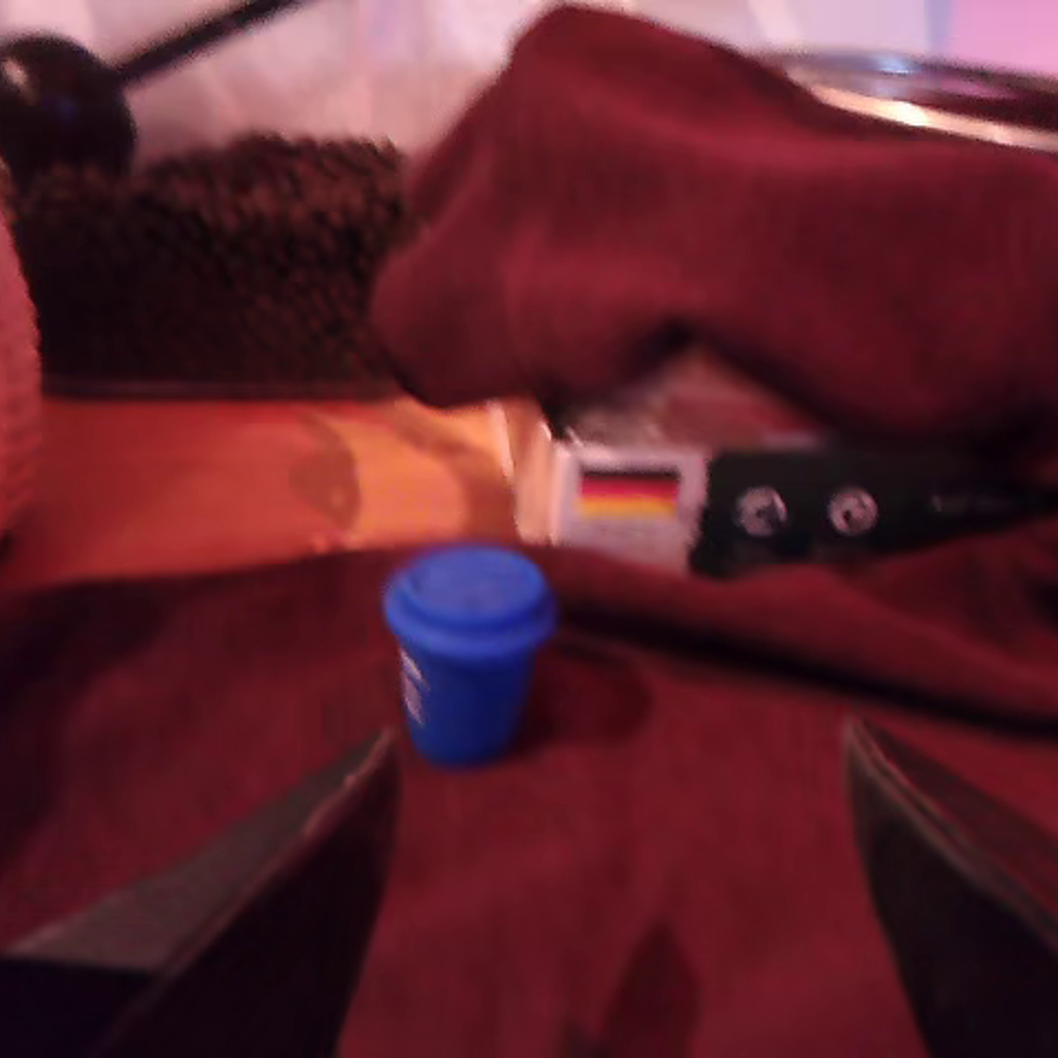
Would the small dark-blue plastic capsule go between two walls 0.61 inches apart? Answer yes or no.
no
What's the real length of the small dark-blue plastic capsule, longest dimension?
~1.8 inches
